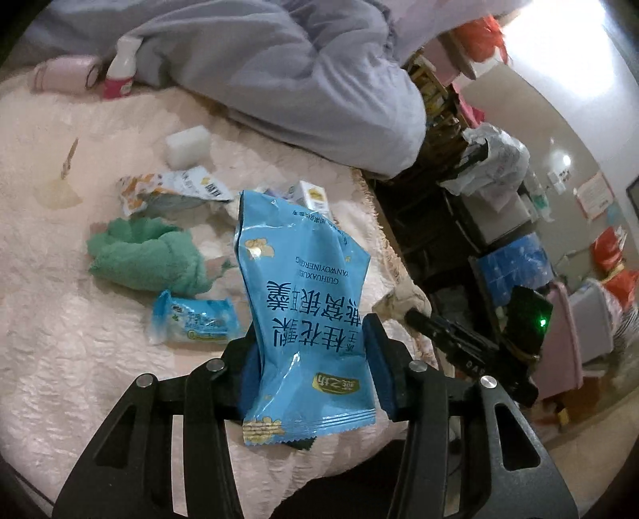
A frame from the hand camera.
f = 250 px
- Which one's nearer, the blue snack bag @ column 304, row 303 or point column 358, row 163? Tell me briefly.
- That's the blue snack bag @ column 304, row 303.
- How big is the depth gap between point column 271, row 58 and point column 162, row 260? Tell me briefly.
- 7.9 centimetres farther.
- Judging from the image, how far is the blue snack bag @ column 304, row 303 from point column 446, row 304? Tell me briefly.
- That's roughly 130.4 centimetres.
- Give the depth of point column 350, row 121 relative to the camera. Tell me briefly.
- The camera is 31.0 centimetres from point column 350, row 121.
